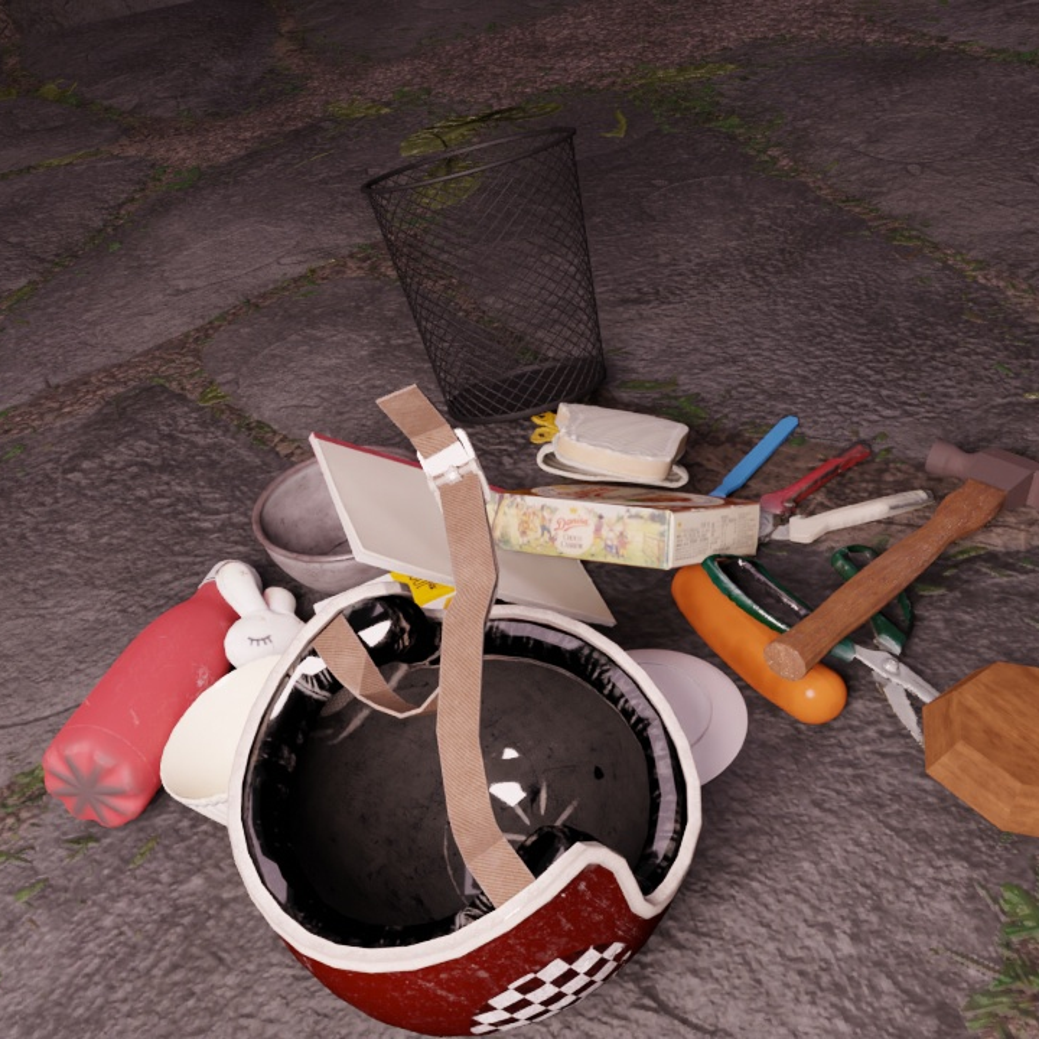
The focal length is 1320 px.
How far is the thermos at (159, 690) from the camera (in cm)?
92.8
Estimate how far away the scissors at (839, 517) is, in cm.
99.6
